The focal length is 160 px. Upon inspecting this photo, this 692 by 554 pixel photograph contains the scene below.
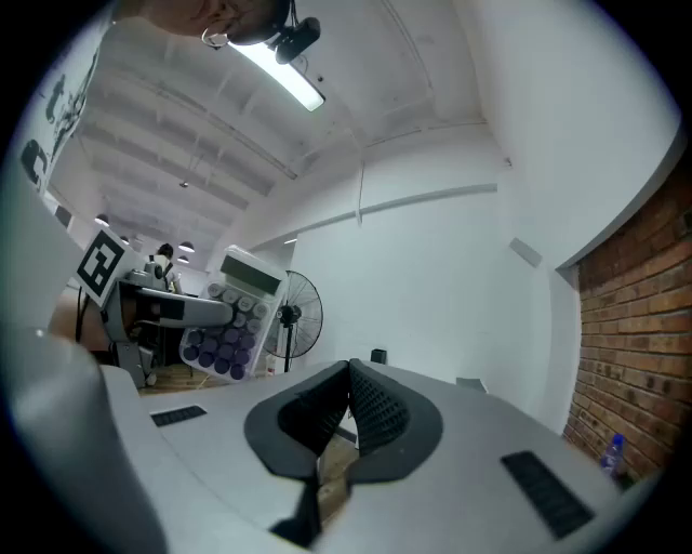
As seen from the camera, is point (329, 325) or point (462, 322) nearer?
point (462, 322)

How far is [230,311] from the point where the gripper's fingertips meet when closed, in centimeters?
13.9

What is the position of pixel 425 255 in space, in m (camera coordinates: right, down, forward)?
(0.619, -0.170, 1.224)

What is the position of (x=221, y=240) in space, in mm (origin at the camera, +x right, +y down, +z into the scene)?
(-4989, -1441, 5428)

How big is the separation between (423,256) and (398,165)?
3.648 feet

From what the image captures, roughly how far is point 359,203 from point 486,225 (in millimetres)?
1231

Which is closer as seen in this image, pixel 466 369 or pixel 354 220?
pixel 466 369

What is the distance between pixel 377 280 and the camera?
1.41 meters

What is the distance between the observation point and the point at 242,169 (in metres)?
2.90

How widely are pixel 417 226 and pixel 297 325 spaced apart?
1638mm

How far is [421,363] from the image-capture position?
1.03m

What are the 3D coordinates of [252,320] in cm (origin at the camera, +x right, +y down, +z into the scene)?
(-11.7, 5.4, 18.2)

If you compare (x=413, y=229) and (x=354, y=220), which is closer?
(x=413, y=229)

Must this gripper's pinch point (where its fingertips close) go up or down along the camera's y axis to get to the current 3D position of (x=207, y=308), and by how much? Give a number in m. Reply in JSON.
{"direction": "up", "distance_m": 0.020}

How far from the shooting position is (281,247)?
2822 mm

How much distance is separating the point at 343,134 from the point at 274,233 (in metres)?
1.94

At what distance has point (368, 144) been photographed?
6.138 ft

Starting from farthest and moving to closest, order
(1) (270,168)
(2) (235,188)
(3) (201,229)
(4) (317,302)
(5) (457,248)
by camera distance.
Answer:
1. (3) (201,229)
2. (2) (235,188)
3. (1) (270,168)
4. (4) (317,302)
5. (5) (457,248)

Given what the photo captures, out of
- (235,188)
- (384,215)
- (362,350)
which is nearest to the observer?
(362,350)

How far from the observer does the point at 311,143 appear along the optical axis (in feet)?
7.36

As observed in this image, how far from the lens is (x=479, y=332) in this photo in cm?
87.5

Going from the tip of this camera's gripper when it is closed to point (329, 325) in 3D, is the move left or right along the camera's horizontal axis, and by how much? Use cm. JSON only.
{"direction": "left", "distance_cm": 17.6}

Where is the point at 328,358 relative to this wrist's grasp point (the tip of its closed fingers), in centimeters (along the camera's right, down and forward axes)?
(-18.2, 73.6, 137.5)

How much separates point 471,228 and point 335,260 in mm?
1304

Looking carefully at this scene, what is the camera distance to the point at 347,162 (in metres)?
2.06

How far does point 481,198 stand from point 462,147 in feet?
2.09

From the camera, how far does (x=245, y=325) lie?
178 mm
